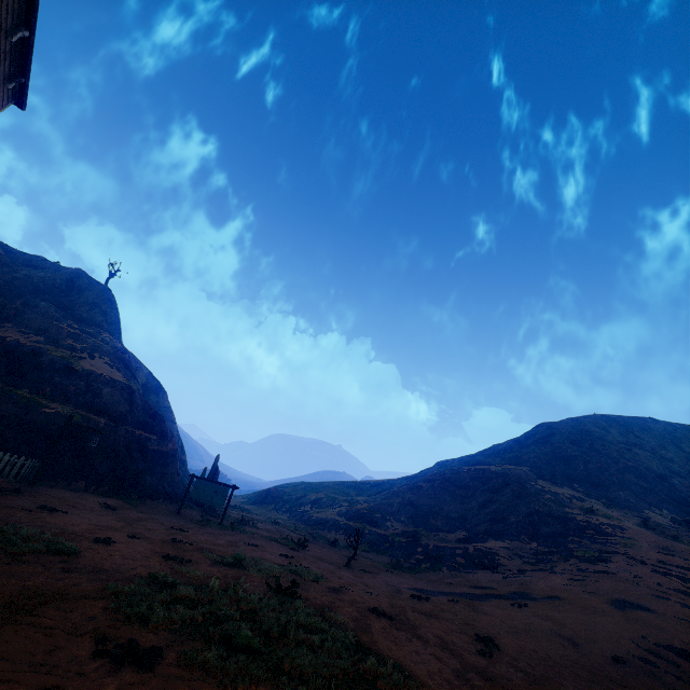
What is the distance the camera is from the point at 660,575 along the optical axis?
1697 cm

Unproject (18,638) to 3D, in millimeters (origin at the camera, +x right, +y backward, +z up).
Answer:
(-3892, -4117, -3506)

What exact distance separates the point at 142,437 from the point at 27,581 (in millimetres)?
19189

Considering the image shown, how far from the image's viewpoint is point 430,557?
77.9 ft

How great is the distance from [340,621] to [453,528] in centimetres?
2783

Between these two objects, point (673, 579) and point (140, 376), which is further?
point (140, 376)

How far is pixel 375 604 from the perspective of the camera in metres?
10.7

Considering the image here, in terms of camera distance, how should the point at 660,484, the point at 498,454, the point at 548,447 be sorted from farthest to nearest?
the point at 498,454 > the point at 548,447 > the point at 660,484

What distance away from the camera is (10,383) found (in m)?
20.0

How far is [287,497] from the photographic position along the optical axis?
50.3m

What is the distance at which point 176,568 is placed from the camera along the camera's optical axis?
859 centimetres

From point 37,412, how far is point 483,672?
70.6ft

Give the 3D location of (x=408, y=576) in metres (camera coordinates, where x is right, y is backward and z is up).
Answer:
(3.42, -18.73, -12.56)

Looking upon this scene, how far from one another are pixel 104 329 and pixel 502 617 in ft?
147

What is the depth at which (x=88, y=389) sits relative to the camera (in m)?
22.7

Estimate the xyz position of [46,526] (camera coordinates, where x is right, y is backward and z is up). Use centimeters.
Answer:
(-798, -923, -486)

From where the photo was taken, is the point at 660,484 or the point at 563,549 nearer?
the point at 563,549

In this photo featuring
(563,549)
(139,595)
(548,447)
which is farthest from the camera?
(548,447)

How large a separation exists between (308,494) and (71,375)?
3573 centimetres

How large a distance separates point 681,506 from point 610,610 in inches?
1127

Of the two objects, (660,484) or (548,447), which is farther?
(548,447)

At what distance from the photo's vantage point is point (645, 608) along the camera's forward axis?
45.4ft

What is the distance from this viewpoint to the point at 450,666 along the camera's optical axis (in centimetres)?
731
